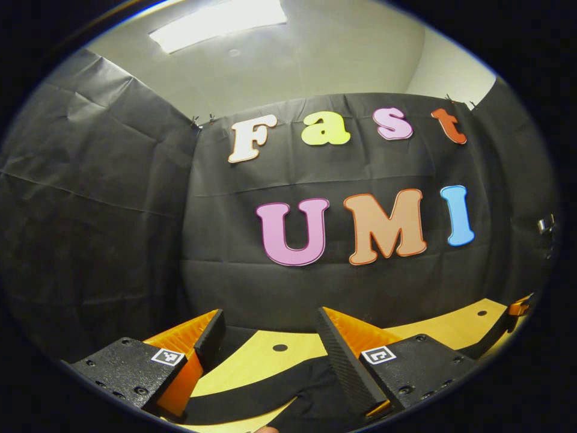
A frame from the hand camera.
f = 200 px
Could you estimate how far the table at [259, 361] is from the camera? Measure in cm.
41.3 cm.

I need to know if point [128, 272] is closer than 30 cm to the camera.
Nope.

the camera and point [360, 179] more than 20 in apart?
Yep.

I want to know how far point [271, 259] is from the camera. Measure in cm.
74.4 cm.

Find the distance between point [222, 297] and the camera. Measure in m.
0.748 m.

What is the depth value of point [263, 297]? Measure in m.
0.711 m.

